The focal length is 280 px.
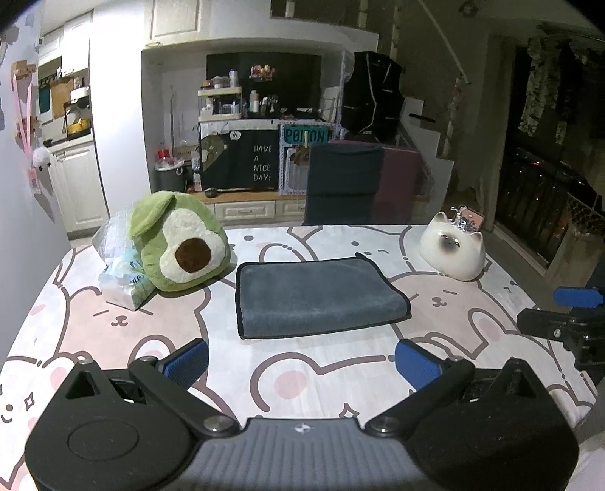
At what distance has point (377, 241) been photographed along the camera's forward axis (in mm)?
706

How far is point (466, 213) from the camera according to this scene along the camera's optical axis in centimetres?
59.1

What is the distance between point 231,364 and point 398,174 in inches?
77.65

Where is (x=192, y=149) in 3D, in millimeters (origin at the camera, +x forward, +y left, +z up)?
(2070, 909, 1055)

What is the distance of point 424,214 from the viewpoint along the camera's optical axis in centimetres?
252.4

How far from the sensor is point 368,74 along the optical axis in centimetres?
160.9

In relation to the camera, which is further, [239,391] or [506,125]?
[506,125]

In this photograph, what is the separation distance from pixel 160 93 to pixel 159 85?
87 millimetres

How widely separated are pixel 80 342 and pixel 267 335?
345 millimetres

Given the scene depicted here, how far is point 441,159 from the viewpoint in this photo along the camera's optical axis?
2169mm

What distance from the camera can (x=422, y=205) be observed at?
2452mm

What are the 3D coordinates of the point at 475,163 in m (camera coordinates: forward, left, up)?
(2.566, -1.967, 1.268)

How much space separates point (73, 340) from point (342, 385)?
47.2cm

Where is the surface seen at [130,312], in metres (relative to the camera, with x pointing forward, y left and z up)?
(0.453, 0.316, -0.067)

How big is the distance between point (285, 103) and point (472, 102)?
1.95 metres

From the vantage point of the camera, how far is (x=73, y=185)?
1.69 metres

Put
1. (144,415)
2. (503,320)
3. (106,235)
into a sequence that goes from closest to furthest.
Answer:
(144,415)
(106,235)
(503,320)

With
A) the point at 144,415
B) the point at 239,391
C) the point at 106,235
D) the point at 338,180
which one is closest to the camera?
the point at 144,415

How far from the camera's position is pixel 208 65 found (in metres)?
1.74

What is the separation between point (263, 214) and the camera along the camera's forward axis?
2.25 metres

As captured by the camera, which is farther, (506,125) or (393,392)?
(506,125)

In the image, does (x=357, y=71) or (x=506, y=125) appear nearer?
(x=357, y=71)

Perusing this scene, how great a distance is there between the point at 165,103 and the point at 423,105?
7.069 ft
